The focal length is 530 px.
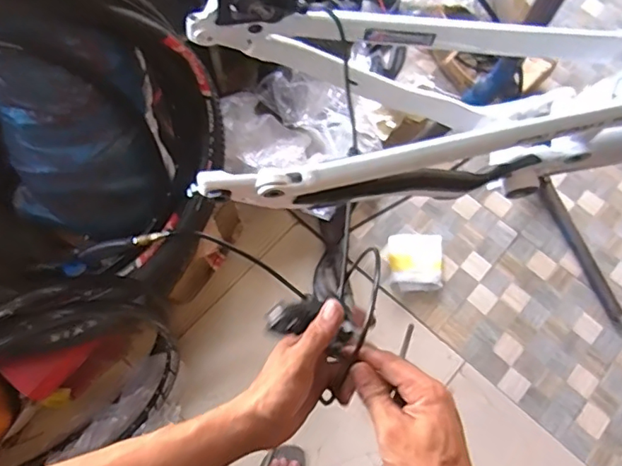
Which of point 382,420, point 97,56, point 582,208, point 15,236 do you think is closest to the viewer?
point 382,420

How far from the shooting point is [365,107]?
1569mm

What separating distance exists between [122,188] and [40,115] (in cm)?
21.8

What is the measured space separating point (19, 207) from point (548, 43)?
1.022 m

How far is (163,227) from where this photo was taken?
113.9 centimetres

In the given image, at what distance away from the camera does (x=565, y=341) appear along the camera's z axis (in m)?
1.429

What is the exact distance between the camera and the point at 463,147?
0.514 m

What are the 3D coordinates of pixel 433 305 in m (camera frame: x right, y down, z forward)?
(0.334, 0.197, 1.445)

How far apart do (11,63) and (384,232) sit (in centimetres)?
98.0

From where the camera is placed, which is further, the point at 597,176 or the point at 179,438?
the point at 597,176

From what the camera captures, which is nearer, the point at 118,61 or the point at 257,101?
the point at 118,61

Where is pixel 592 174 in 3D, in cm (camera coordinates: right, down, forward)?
(85.2, -17.9, 159.6)

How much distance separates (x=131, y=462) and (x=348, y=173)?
0.298m

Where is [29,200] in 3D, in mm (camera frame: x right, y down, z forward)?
(-574, -66, 1103)

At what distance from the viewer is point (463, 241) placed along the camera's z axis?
151.7cm

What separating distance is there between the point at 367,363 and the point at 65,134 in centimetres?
81.6

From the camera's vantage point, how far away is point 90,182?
110.5cm

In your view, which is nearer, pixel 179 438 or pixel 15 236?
pixel 179 438

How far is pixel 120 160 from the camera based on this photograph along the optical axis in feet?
3.603

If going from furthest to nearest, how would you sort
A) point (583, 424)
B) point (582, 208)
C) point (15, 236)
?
point (582, 208) → point (583, 424) → point (15, 236)

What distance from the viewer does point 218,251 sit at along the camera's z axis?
4.858ft

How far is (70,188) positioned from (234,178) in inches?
29.77

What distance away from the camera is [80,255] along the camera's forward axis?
1.145m
